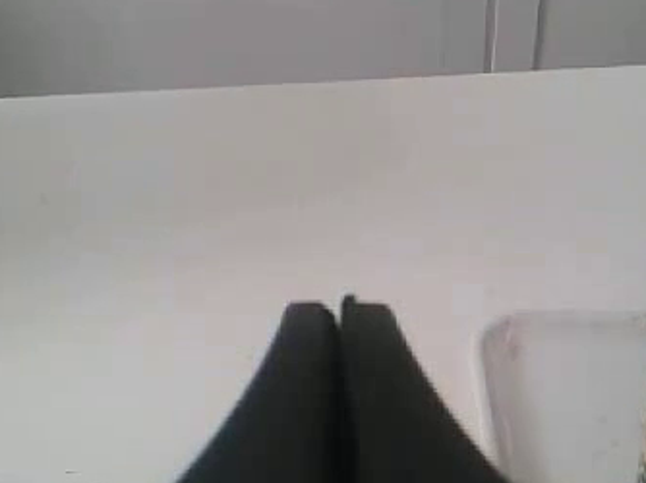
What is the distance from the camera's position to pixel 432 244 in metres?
0.58

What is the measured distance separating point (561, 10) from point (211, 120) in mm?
628

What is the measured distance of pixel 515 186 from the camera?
62.9 cm

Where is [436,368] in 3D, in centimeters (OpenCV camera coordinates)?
(5.7, 6.3, 49.6)

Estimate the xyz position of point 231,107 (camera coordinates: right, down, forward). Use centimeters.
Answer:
(-7.1, -10.3, 72.6)

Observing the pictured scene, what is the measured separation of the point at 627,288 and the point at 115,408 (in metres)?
0.28

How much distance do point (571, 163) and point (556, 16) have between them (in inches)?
22.81

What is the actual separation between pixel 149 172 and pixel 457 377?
0.897 ft

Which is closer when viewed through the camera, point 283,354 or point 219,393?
point 283,354

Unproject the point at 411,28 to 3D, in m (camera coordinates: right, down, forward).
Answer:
(0.110, -0.266, 1.166)

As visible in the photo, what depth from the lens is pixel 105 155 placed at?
0.67 metres

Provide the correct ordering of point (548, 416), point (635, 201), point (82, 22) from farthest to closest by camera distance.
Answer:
point (82, 22) → point (635, 201) → point (548, 416)

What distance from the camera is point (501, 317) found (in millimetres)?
517

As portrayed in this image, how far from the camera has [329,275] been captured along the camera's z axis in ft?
1.84

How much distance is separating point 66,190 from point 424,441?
0.58 metres

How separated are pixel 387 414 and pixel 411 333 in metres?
0.43

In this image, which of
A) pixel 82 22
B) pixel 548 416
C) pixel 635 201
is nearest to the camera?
pixel 548 416

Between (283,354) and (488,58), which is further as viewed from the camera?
(488,58)

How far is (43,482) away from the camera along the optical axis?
44.5cm

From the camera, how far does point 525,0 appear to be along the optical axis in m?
1.15

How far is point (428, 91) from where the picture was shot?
0.74 metres

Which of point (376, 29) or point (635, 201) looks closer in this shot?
point (635, 201)

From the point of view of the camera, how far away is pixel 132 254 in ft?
1.90
